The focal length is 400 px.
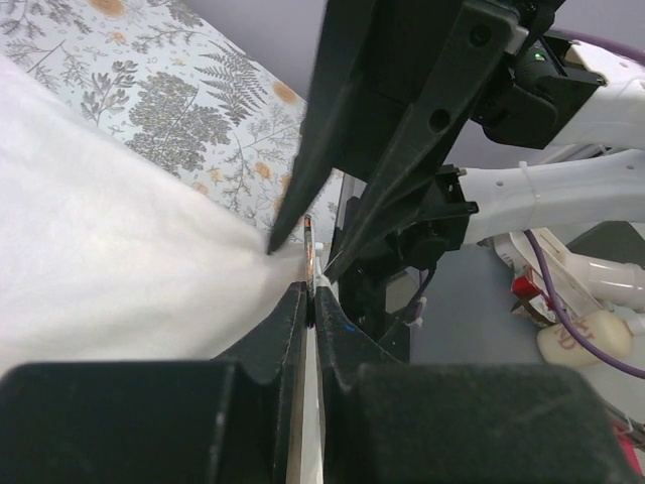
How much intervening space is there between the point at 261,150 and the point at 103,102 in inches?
6.80

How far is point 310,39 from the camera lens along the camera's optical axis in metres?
0.56

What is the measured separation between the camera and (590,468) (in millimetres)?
29

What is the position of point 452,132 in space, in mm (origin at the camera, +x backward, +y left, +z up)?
(-173, -60, 50)

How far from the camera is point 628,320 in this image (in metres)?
0.63

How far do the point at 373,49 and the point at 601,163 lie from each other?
1.054ft

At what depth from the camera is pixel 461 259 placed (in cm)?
66.3

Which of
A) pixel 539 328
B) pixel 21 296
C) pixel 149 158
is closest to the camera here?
pixel 21 296

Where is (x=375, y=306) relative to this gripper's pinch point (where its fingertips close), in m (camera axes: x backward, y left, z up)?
(-0.302, -0.071, -0.051)

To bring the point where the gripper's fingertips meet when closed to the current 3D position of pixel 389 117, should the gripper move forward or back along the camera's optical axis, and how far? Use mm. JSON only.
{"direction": "forward", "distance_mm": 35}

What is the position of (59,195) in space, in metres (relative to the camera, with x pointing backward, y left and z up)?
(-0.269, 0.175, 0.035)

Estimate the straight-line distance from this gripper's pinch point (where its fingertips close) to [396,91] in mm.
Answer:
97

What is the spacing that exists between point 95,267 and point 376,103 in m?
0.21

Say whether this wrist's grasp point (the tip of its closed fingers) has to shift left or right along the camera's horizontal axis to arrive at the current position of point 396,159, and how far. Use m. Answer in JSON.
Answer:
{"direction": "right", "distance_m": 0.035}

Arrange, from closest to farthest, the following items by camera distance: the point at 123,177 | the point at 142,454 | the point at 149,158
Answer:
the point at 142,454 < the point at 123,177 < the point at 149,158

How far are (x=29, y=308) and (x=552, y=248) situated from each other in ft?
2.72

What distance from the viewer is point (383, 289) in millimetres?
473

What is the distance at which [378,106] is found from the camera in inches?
7.16

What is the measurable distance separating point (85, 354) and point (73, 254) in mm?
67

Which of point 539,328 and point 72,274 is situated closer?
point 72,274

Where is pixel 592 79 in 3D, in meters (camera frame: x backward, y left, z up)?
(-0.255, -0.181, 0.109)

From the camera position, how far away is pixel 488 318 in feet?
2.05

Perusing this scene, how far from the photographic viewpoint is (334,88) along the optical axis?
0.536 feet

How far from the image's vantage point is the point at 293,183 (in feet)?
0.55

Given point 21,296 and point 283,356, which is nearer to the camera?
point 283,356

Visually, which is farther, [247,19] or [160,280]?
[247,19]

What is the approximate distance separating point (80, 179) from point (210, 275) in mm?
113
